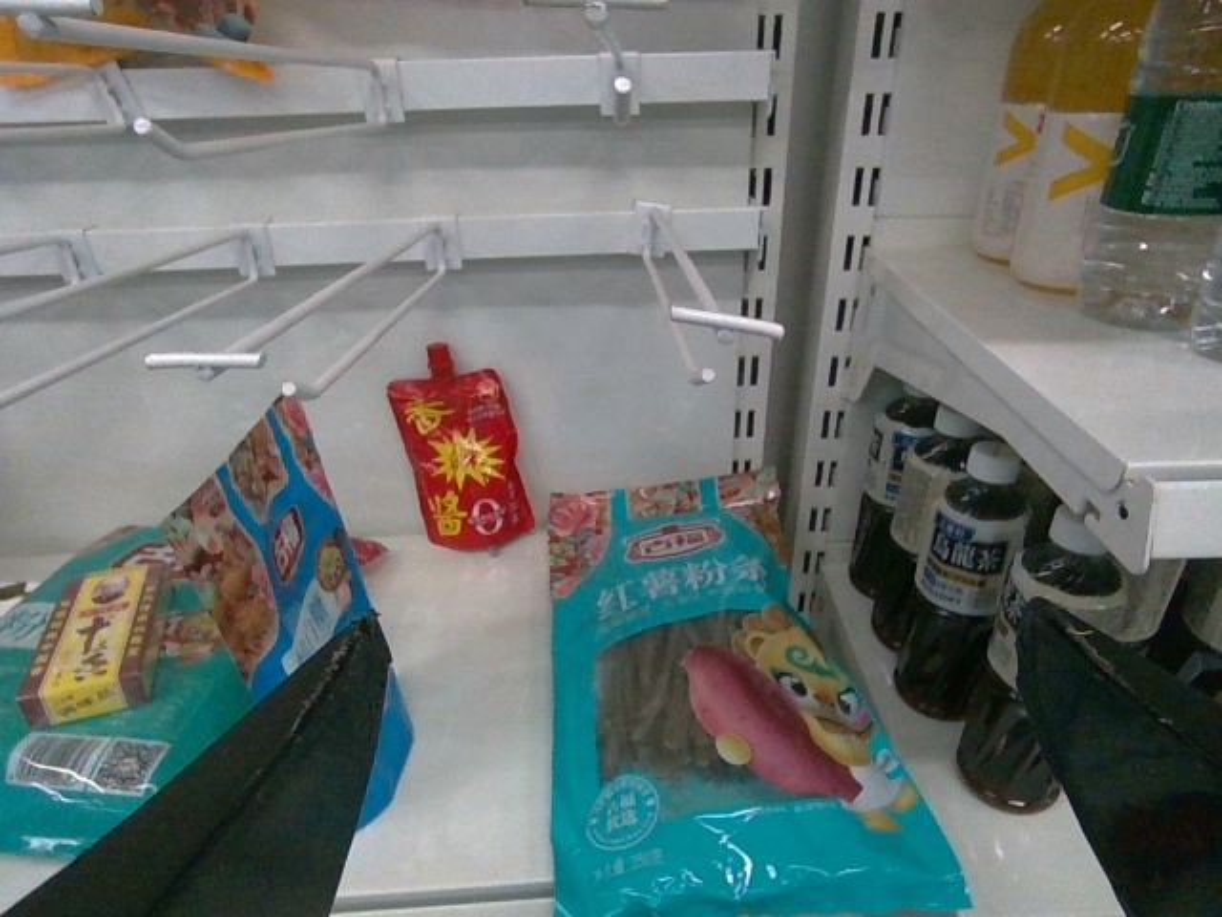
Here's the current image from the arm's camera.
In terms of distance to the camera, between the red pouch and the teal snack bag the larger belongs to the red pouch.
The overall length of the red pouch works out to 7 inches.
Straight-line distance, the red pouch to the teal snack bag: 13 inches.
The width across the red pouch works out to 4 inches.
